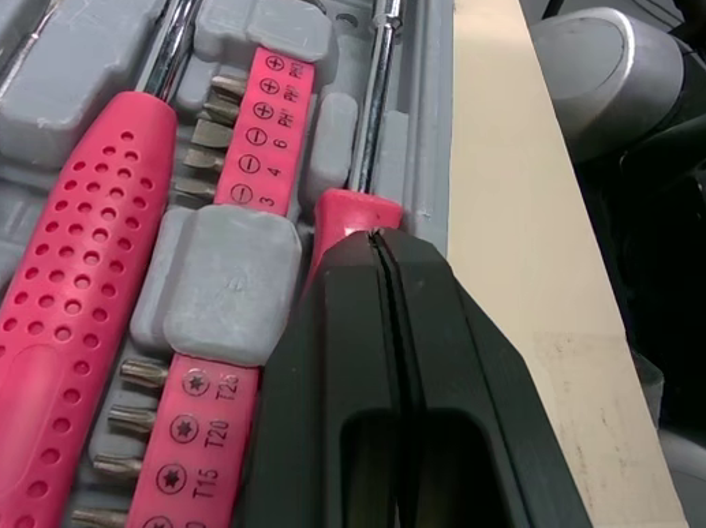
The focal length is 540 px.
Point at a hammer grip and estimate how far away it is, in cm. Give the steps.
Position in the image: (49, 336)
Edge pixels: (4, 301), (117, 351)
Apparent span = sqrt((117 - 4)**2 + (351 - 301)**2) = 124 px
Physical span ~ 2.1 cm
Depth = focal length * physical span / apparent span = 540 * 2.1 / 124 = 9.1 cm
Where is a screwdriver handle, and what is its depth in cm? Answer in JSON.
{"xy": [339, 214], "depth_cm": 11.0}
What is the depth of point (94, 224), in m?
0.098
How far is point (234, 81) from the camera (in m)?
0.129
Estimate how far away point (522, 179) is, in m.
0.153
